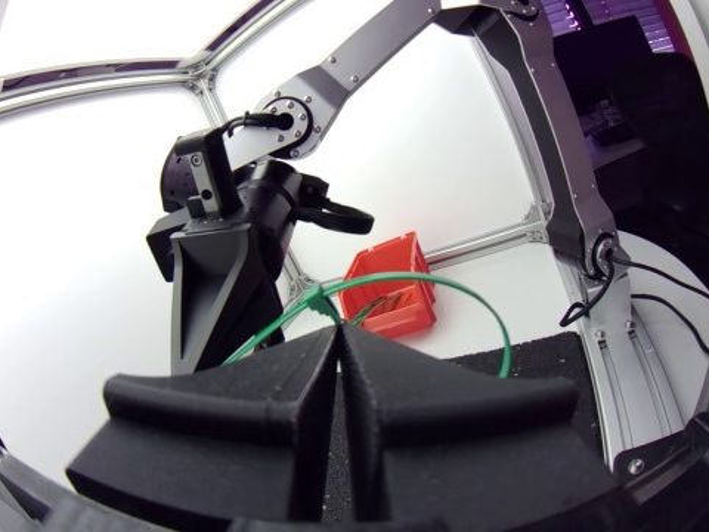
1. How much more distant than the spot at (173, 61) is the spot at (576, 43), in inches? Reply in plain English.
The depth of the spot at (576, 43) exceeds that of the spot at (173, 61) by 18.2 inches.
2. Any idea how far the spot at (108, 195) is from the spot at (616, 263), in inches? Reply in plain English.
The distance of the spot at (108, 195) from the spot at (616, 263) is about 34.1 inches.
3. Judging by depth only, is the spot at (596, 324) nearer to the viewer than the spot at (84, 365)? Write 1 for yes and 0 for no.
1
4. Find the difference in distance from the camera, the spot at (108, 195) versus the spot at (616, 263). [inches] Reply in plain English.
The spot at (108, 195) sits deeper in the scene than the spot at (616, 263), by 11.2 inches.
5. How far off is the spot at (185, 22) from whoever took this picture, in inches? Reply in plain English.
The distance between the lens and the spot at (185, 22) is 21.2 inches.
